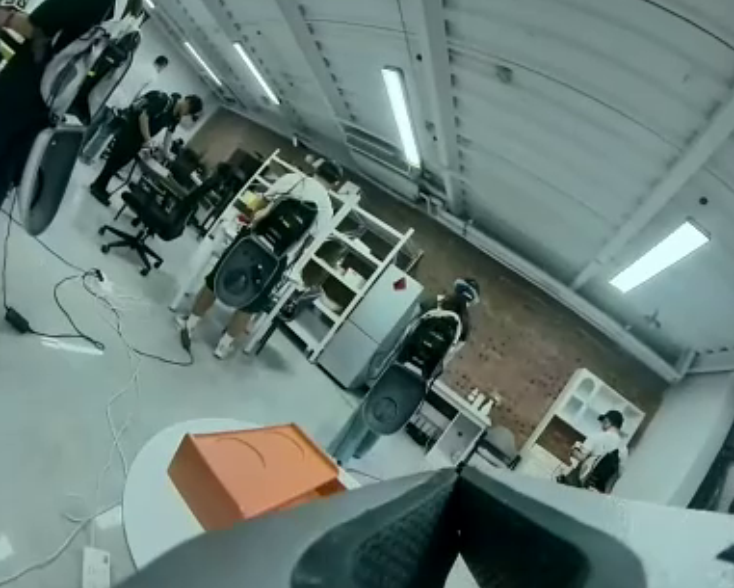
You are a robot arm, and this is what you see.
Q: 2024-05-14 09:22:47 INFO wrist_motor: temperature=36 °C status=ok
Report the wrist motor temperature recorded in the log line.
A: 36 °C
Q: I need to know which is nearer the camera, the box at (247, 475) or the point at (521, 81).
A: The box at (247, 475).
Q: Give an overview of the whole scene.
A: A tilted, wide-angle view shows a bright workshop with a pale floor, a white ceiling with strip lights and a brown wall. Several people are working around the room, some wearing bulky dark gear on their backs, near white shelves and desks. An orange box sits on a round white table in the foreground, and cables trail across the floor.
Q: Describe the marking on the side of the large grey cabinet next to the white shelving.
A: A red diamond shape
